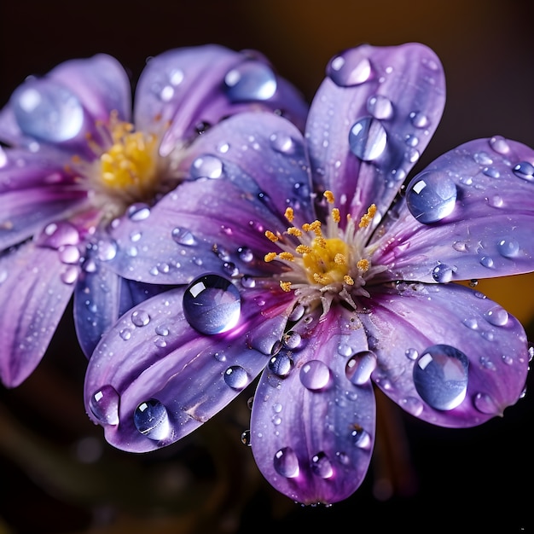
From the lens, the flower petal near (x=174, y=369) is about 5.9 centimeters away.
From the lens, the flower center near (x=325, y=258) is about 6.6 centimeters away.
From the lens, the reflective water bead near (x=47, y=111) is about 7.7 centimeters away.
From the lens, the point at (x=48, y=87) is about 7.9 centimeters away.
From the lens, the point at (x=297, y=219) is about 6.7 centimeters away.
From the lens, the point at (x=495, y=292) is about 7.2 centimeters away.
